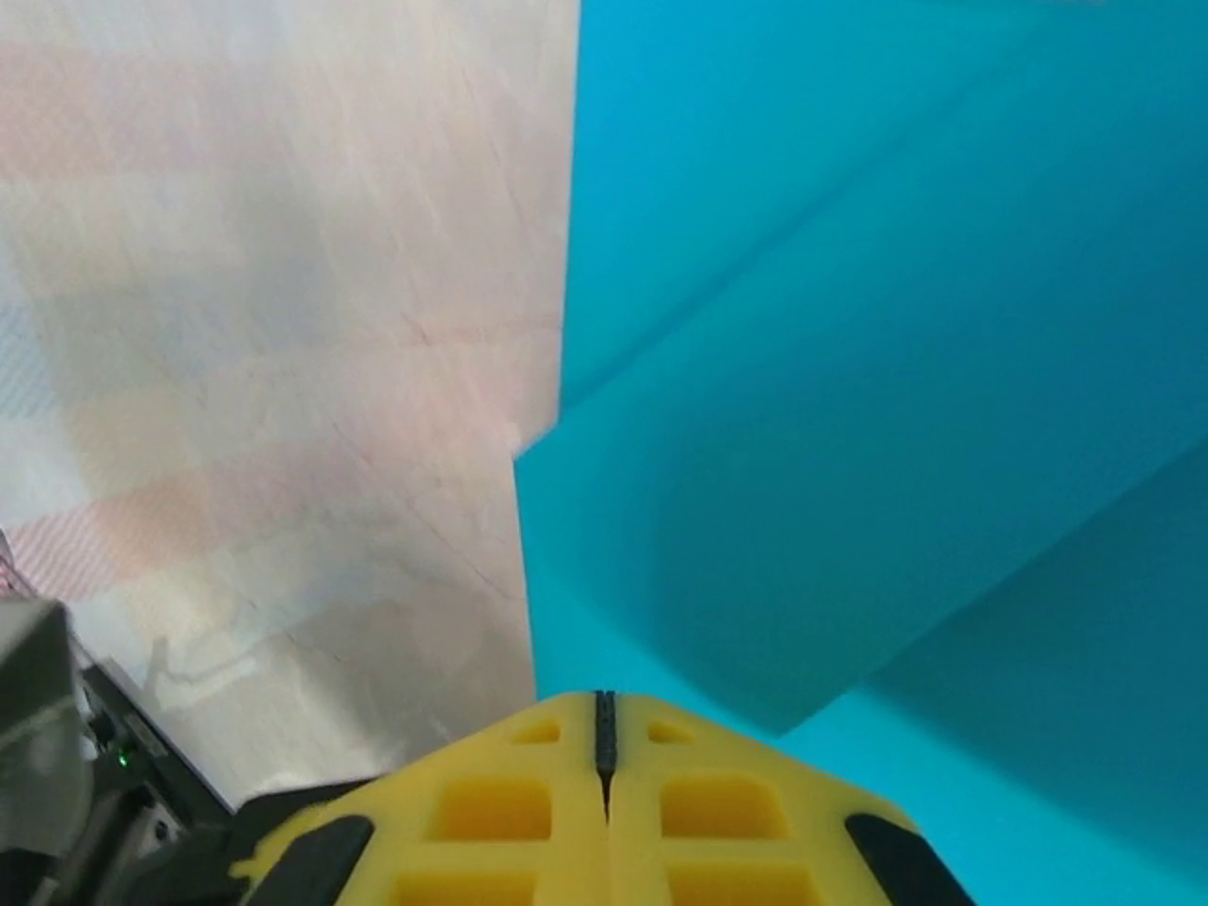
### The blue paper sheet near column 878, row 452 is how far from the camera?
8.1 cm

